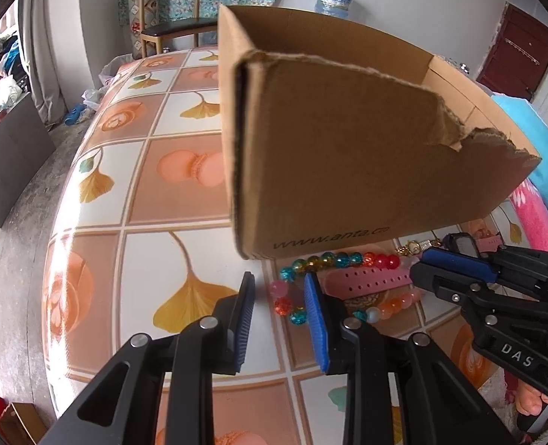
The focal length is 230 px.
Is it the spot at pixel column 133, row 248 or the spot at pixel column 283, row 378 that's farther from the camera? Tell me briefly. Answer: I think the spot at pixel column 133, row 248.
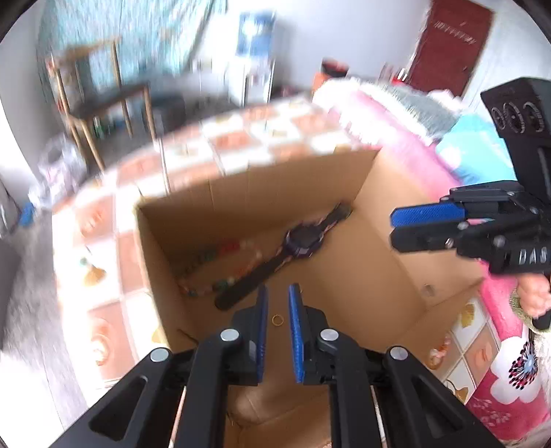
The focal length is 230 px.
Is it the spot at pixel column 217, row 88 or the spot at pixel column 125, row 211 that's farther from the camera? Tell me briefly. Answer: I think the spot at pixel column 217, row 88.
